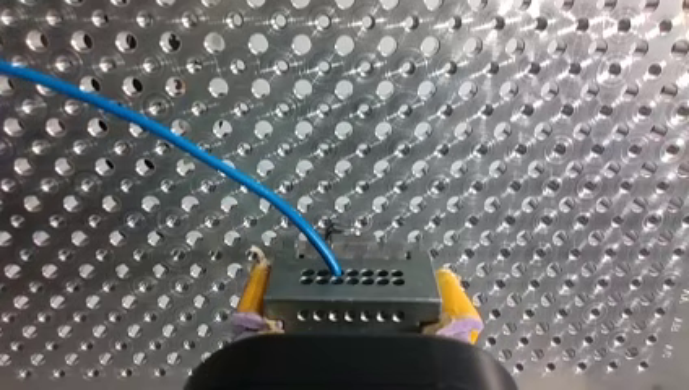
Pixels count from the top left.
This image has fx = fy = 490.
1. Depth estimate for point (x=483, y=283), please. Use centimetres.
I'd say 28cm.
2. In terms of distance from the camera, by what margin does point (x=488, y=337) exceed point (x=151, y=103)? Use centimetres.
The gap is 6cm.
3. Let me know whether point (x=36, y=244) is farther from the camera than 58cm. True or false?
false
